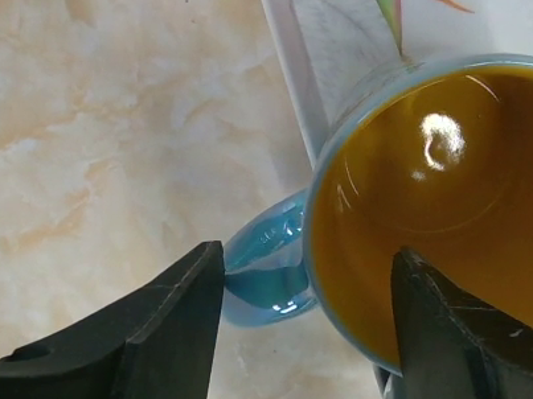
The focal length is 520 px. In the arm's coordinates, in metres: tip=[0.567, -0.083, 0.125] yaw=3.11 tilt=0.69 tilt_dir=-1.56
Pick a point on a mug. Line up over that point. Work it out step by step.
Mug: pixel (273, 284)
Spot straight below the gripper: (304, 260)
Gap right in the image ≈ -0.009 m
Gap up in the image ≈ -0.007 m
Image right, in the arm's axes = (cos(yaw), sin(yaw)) = (cos(3.11), sin(3.11)) = (-1.000, 0.032)
Image up, in the arm's axes = (-sin(yaw), cos(yaw)) = (-0.032, -1.000)
Move = gap right · image right + gap up · image up = -0.009 · (-1.000, 0.032) + (-0.007) · (-0.032, -1.000) = (0.009, 0.007) m
Target = tip + move = (0.567, -0.083) + (0.009, 0.007) = (0.576, -0.076) m
Distance to move = √(0.009² + 0.007²) = 0.011 m
Already lined up (within 0.02 m)? 0.011 < 0.02, so yes
